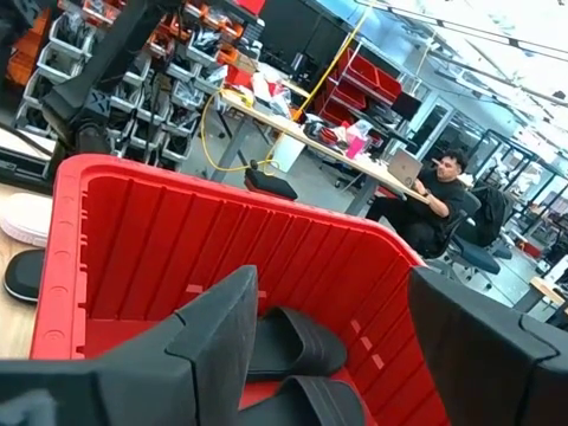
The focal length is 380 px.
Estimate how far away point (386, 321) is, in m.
0.54
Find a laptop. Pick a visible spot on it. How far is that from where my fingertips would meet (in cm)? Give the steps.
Where the fingertips would meet: pixel (332, 280), depth ≈ 10.9 cm
Laptop: pixel (405, 166), depth ≈ 290.2 cm
Forward = object depth − fingertip depth = 290.2 − 10.9 = 279.3 cm
Right of the fingertips ≈ 82.7 cm
Down from the fingertips ≈ -39.2 cm
Straight-line distance = √(forward² + right² + down²) = √(279.3² + 82.7² + (-39.2)²) = 293.9 cm
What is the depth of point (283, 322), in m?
0.53
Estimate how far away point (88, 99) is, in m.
0.54
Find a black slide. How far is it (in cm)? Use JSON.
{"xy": [299, 349], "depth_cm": 49.5}
